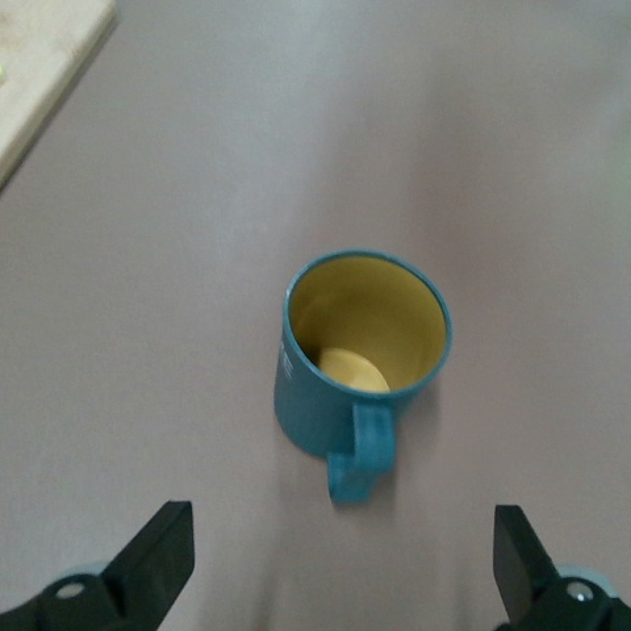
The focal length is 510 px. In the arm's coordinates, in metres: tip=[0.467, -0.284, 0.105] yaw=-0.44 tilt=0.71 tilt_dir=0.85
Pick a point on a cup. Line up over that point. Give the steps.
Cup: at (362, 368)
Spot straight below the gripper: (307, 567)
Error right in the image ≈ 0.027 m
Error up in the image ≈ 0.116 m
Image right, in the arm's axes = (cos(yaw), sin(yaw)) = (cos(-0.44), sin(-0.44)) = (0.905, -0.426)
Image up, in the arm's axes = (-sin(yaw), cos(yaw)) = (0.426, 0.905)
Move = error right · image right + error up · image up = 0.027 · (0.905, -0.426) + 0.116 · (0.426, 0.905) = (0.074, 0.093) m
Goal = tip + move = (0.467, -0.284) + (0.074, 0.093) = (0.541, -0.191) m
Length of the move = √(0.074² + 0.093²) = 0.119 m
Lined up before the move (within 0.02 m)? 0.119 ≥ 0.02, so no
